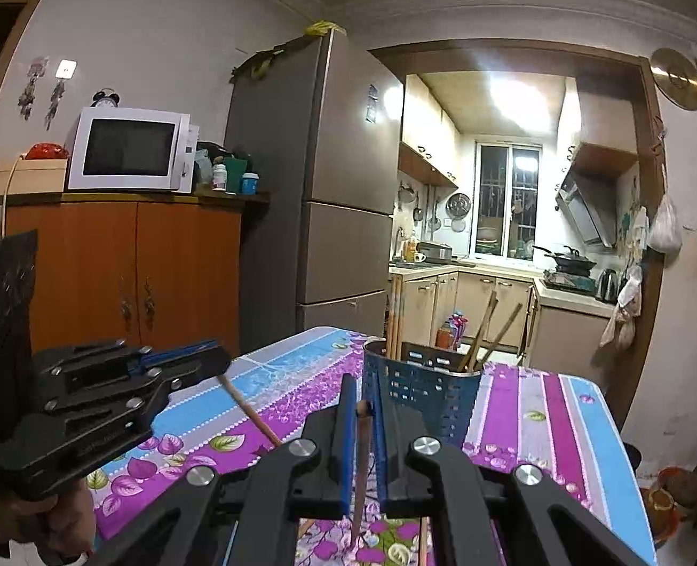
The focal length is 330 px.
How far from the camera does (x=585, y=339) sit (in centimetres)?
137.8

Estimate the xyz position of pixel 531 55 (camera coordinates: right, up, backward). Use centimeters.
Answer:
(90.5, 119.5, -117.8)

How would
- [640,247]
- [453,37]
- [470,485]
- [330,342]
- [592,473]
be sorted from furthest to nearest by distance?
[453,37], [640,247], [330,342], [592,473], [470,485]

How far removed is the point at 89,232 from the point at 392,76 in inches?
53.40

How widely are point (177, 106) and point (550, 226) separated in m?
3.460

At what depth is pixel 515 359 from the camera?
2724mm

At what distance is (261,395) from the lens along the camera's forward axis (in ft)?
1.727

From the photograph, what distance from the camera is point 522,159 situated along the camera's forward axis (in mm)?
3166

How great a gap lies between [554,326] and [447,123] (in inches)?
89.37

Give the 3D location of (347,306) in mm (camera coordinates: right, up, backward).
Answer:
(-3, -91, -1279)

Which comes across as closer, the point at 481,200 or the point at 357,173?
the point at 357,173

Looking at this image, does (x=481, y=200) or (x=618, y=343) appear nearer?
(x=618, y=343)

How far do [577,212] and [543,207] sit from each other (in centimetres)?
94.8

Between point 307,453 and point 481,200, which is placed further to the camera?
point 481,200

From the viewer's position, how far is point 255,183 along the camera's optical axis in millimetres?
1090

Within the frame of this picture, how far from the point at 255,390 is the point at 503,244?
3491 mm

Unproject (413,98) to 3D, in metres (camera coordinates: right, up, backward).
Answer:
(0.462, 1.370, -2.118)

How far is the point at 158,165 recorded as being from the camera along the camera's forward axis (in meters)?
0.785

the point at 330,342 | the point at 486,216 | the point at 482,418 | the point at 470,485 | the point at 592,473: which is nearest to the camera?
the point at 470,485

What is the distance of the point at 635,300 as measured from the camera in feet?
3.491

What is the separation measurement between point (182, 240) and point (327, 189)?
511mm

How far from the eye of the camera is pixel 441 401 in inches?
13.39

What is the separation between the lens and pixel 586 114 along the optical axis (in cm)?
125.6
